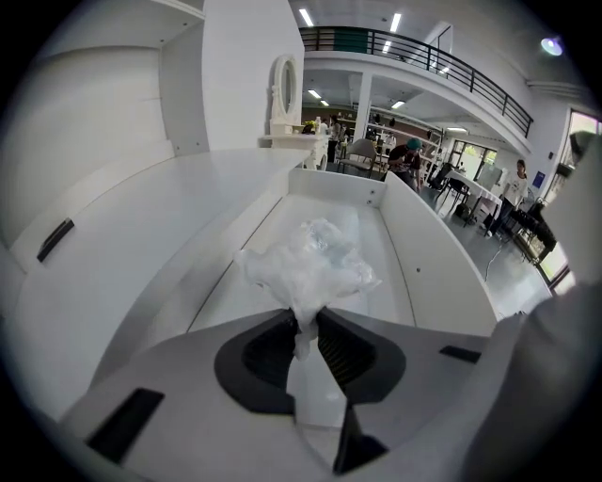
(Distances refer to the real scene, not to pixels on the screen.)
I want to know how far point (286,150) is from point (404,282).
~43.8 cm

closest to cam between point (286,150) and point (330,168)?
point (286,150)

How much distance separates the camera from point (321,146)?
~112.2 cm

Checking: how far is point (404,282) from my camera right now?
~19.9 cm

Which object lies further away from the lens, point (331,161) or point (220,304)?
point (331,161)

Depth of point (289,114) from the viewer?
~128.5 cm

